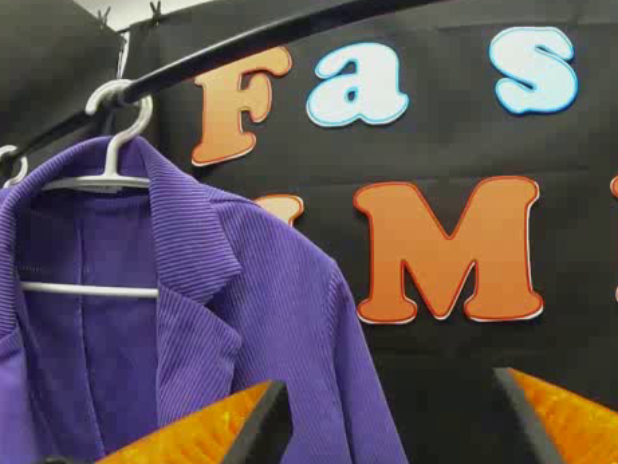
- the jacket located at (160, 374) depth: 307 millimeters
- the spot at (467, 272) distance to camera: 771 millimeters
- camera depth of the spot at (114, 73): 1230 millimeters
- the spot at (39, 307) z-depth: 343 millimeters
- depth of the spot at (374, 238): 847 millimeters
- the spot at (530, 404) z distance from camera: 116 millimeters
